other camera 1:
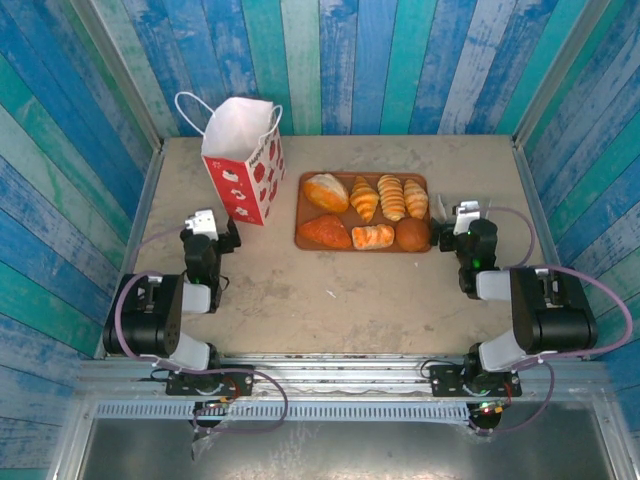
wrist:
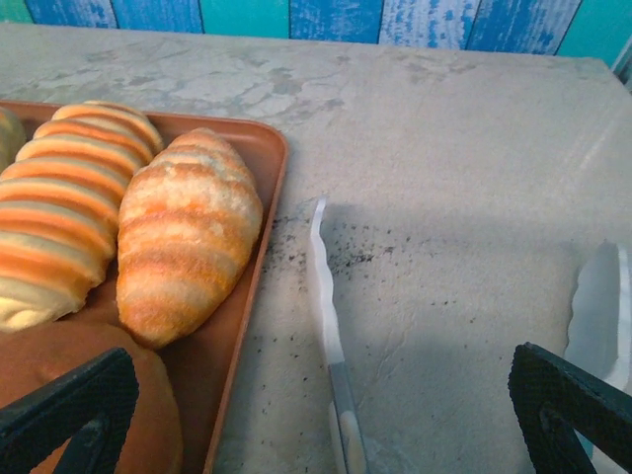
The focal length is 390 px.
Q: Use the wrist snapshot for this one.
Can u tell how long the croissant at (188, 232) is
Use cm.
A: I'd put the croissant at (188, 232) at 9.6 cm.
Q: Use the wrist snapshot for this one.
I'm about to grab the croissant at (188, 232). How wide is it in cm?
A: I'd estimate 6.6 cm.
